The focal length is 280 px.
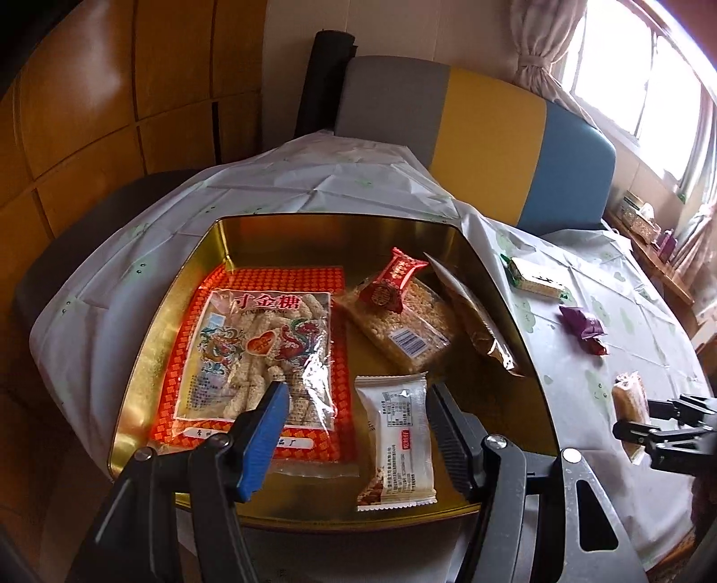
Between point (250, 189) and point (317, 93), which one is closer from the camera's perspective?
point (250, 189)

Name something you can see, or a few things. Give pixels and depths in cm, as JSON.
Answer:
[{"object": "gold tin", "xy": [489, 287], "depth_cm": 22.9}]

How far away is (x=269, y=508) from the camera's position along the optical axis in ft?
0.45

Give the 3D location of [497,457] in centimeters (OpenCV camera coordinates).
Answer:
(4.1, 4.1, 6.4)

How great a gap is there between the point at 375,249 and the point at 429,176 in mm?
626

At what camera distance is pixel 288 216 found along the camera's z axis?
27.8 centimetres

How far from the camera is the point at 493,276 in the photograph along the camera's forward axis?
11.74 inches

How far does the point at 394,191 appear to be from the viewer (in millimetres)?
461

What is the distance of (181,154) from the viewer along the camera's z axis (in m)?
0.72

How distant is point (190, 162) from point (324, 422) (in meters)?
1.07

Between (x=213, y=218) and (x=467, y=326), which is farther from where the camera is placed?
(x=213, y=218)

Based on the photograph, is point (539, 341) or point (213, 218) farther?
point (213, 218)

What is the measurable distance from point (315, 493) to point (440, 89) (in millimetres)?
1075

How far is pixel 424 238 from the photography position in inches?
11.83

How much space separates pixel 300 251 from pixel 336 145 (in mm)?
571

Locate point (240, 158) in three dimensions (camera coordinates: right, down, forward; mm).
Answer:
(-541, -726, 1063)

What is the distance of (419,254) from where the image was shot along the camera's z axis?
1.026 ft

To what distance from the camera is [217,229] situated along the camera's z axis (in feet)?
0.87
